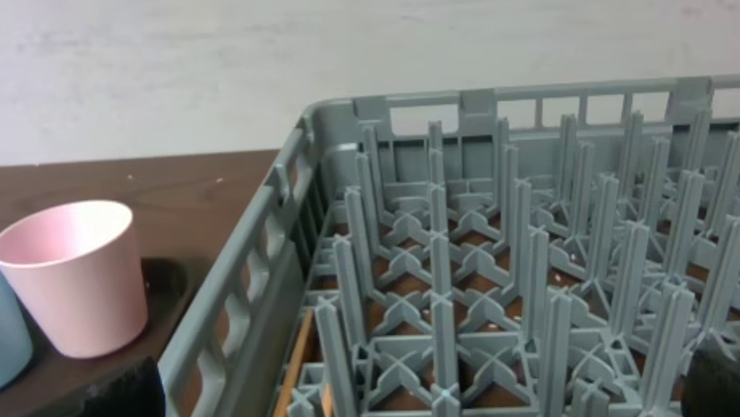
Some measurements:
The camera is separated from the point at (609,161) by 43.8 centimetres.
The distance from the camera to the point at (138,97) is 62.6 centimetres.
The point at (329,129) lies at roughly 46.8 centimetres from the camera.
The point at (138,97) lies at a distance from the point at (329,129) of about 28.5 centimetres.
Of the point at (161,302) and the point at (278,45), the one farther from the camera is the point at (278,45).
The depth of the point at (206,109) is 62.6 centimetres.
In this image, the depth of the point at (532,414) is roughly 25.8 centimetres.
